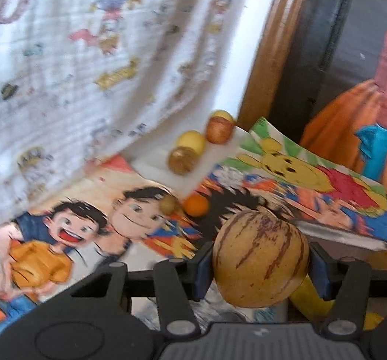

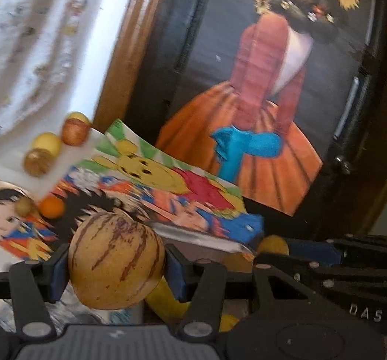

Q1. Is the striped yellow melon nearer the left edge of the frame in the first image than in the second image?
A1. no

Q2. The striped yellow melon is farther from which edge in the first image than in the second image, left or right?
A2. left

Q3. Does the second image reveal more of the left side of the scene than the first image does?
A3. no

